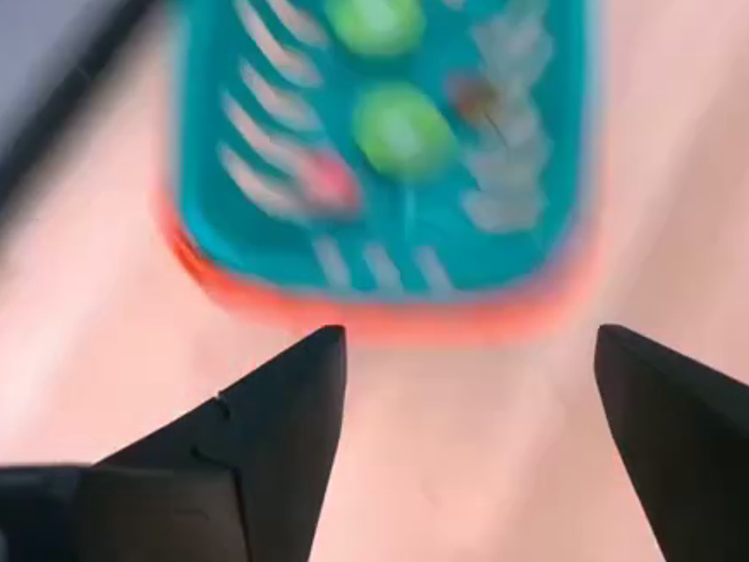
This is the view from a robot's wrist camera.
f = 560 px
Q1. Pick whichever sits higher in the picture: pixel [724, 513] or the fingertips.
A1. the fingertips

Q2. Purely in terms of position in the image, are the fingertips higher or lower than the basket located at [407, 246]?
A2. lower

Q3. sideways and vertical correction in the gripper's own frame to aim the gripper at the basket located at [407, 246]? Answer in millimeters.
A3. left by 20 millimeters; down by 40 millimeters

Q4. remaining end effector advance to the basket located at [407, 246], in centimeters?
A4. 18.4 centimeters

